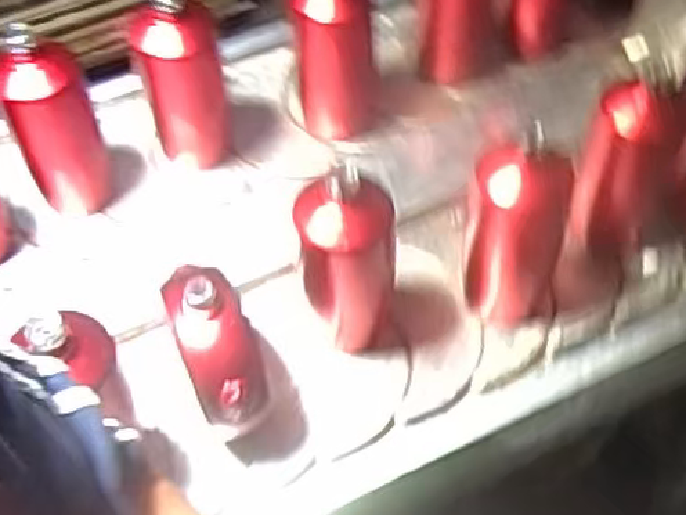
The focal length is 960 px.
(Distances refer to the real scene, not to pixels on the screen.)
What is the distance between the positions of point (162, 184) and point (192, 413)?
0.801ft

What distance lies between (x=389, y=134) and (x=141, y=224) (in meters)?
0.263

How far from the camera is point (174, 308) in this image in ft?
2.408

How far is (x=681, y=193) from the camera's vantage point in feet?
3.150

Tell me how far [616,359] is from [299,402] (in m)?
0.275

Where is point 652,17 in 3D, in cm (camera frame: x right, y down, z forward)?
(31.5, -24.5, 98.0)

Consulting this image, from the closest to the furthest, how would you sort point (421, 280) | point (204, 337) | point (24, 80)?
point (204, 337) < point (24, 80) < point (421, 280)

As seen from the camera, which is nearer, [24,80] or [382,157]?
[24,80]

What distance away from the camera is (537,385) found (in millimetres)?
818

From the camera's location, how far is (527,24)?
103.1cm

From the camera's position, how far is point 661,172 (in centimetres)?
95.2

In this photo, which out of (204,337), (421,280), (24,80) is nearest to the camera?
(204,337)

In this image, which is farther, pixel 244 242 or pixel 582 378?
pixel 244 242

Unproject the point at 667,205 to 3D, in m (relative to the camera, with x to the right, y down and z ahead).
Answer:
(0.327, -0.052, 0.970)

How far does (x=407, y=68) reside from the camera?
1.036m

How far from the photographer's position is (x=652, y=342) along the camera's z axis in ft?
2.737

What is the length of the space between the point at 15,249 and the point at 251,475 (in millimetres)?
323

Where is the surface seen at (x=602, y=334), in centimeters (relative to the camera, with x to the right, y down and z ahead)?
(23.0, 6.8, 85.2)

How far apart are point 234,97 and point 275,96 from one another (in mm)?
44

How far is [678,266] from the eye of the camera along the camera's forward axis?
88.2 centimetres

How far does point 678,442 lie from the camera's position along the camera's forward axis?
124.8cm

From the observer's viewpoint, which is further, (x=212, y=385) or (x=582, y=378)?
(x=582, y=378)

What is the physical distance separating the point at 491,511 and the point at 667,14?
0.770 meters
